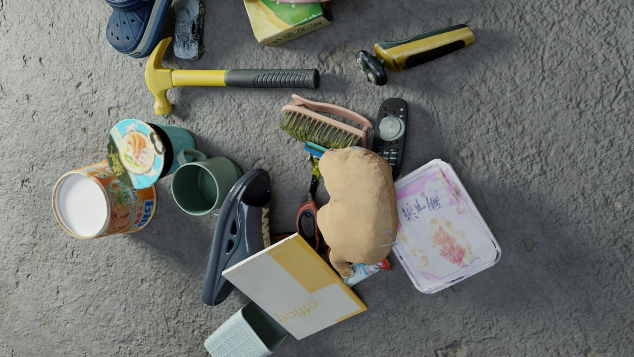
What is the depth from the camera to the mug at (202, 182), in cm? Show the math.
Edge pixels: (173, 175), (242, 175)
Actual size across the view: about 11.5 cm
Size in pixels = 242 - 173 = 69 px
Focal length: about 450 px
Depth = focal length * actual size / size in pixels = 450 * 11.5 / 69 = 75.0 cm
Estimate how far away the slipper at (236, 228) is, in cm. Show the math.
Edge pixels: (252, 170), (222, 302)
Actual size across the view: about 22.3 cm
Size in pixels = sqrt((252 - 222)^2 + (302 - 170)^2) = 135 px
Depth = focal length * actual size / size in pixels = 450 * 22.3 / 135 = 74.3 cm
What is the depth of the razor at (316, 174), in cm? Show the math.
Edge pixels: (324, 146), (311, 199)
Actual size across the view: about 8.7 cm
Size in pixels = sqrt((324 - 311)^2 + (199 - 146)^2) = 55 px
Depth = focal length * actual size / size in pixels = 450 * 8.7 / 55 = 71.2 cm
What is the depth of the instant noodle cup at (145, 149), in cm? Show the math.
Edge pixels: (107, 147), (195, 147)
Actual size across the view: about 14.8 cm
Size in pixels = 195 - 107 = 88 px
Depth = focal length * actual size / size in pixels = 450 * 14.8 / 88 = 75.7 cm
